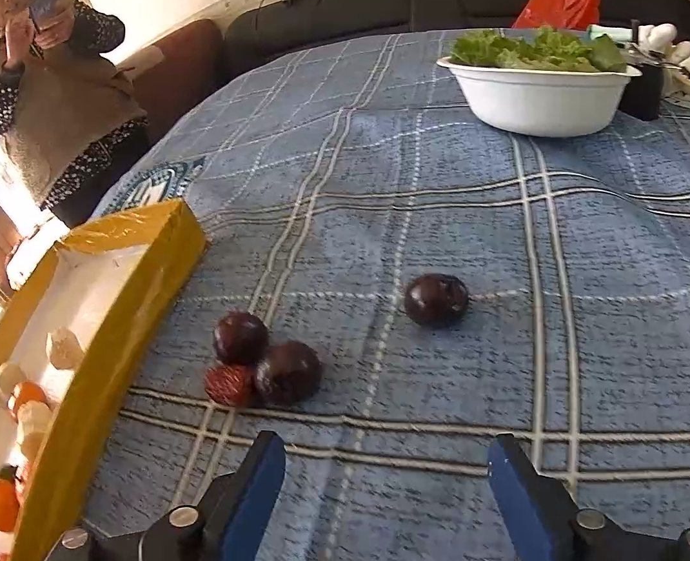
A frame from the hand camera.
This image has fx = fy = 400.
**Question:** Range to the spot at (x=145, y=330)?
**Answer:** About 22.8 cm.

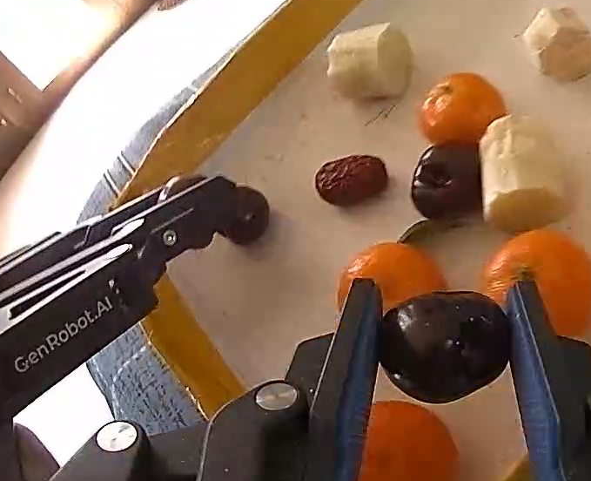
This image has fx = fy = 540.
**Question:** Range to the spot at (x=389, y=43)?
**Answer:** About 23.4 cm.

